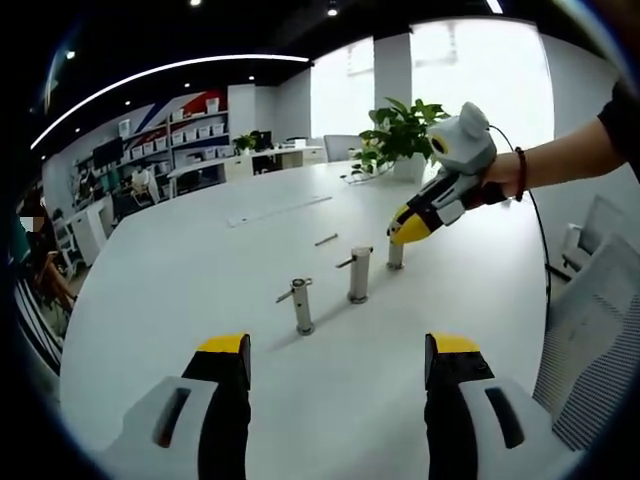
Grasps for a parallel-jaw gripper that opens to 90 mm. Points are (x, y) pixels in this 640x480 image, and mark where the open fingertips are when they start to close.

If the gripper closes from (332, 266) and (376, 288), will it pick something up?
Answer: Yes

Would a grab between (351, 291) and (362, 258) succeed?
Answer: Yes

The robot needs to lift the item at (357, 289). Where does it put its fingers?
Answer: [[340, 261], [382, 288]]

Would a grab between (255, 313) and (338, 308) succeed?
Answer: Yes

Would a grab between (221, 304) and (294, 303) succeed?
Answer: No

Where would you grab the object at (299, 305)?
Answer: [[262, 307], [333, 310]]

